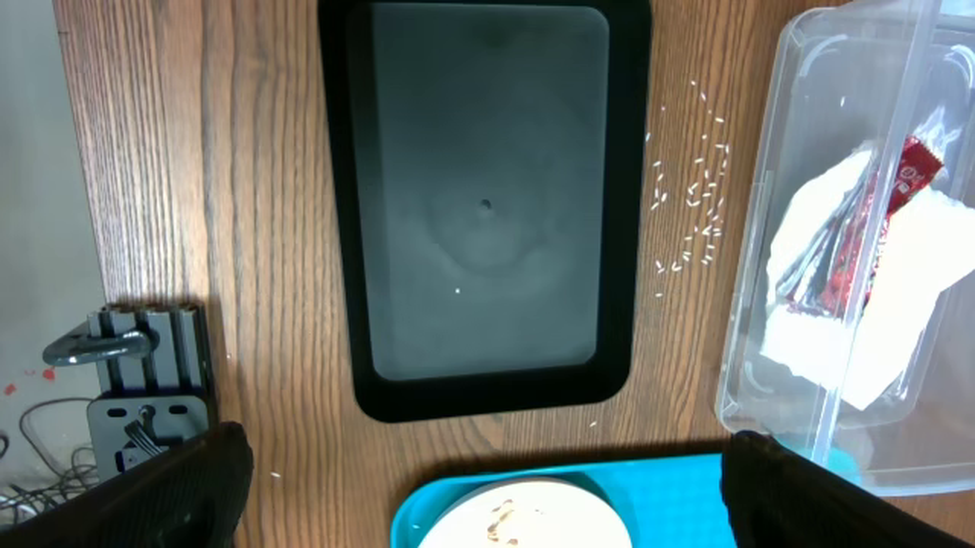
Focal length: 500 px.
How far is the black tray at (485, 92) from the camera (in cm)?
34.3
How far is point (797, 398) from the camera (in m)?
0.413
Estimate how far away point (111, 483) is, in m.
0.068
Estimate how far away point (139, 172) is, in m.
0.296
